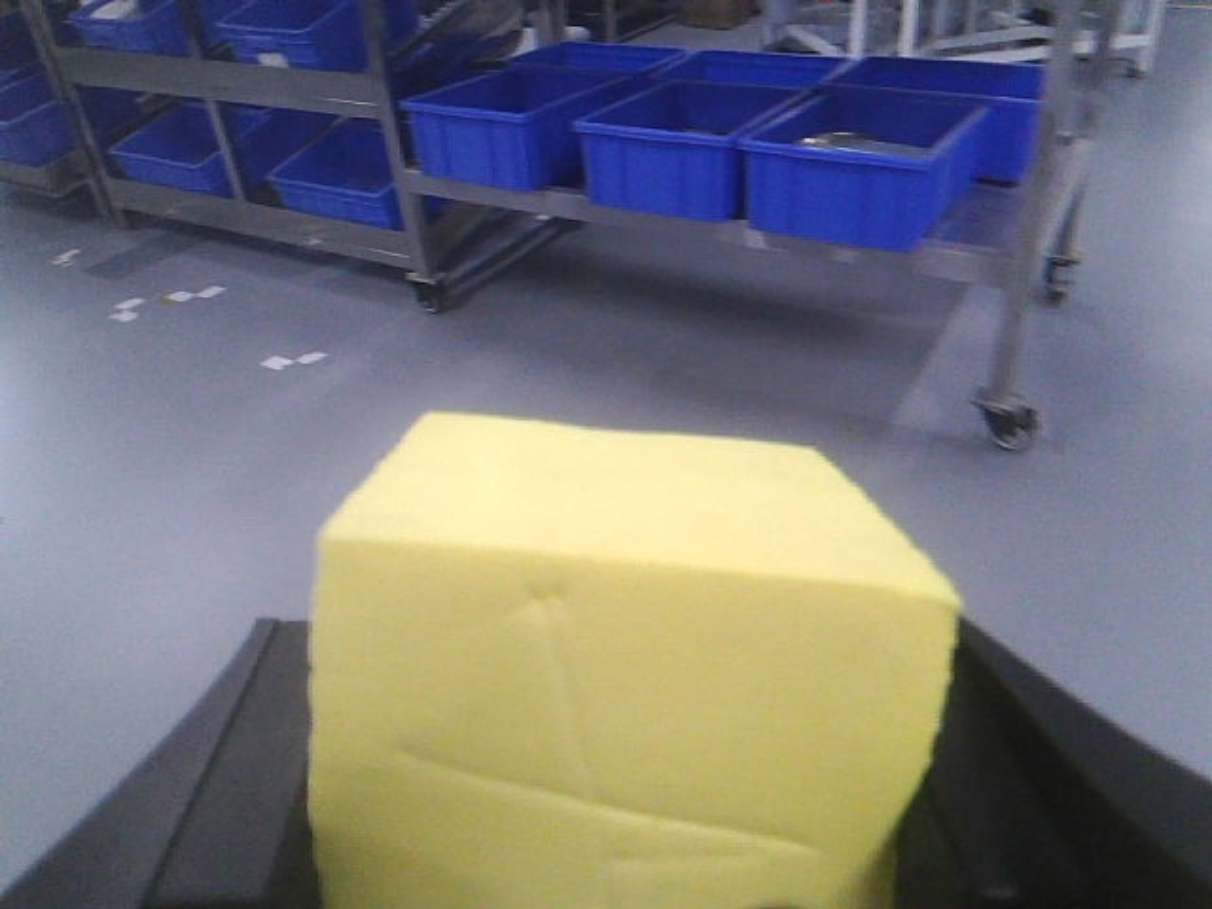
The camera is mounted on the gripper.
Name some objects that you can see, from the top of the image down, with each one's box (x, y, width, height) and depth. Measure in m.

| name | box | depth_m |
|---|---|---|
| metal shelf rack | [21, 0, 409, 269] | 2.197 |
| metal shelf rack | [0, 0, 89, 199] | 2.979 |
| blue plastic bin | [509, 42, 177, 32] | 2.385 |
| blue plastic bin | [655, 49, 192, 40] | 2.176 |
| blue plastic bin | [835, 57, 210, 127] | 1.974 |
| blue plastic bin | [401, 66, 233, 123] | 1.963 |
| blue plastic bin | [0, 72, 74, 95] | 2.914 |
| blue plastic bin | [576, 83, 223, 137] | 1.793 |
| blue plastic bin | [78, 87, 66, 55] | 2.909 |
| blue plastic bin | [740, 89, 247, 161] | 1.623 |
| blue plastic bin | [110, 104, 221, 93] | 2.955 |
| blue plastic bin | [269, 121, 132, 108] | 2.714 |

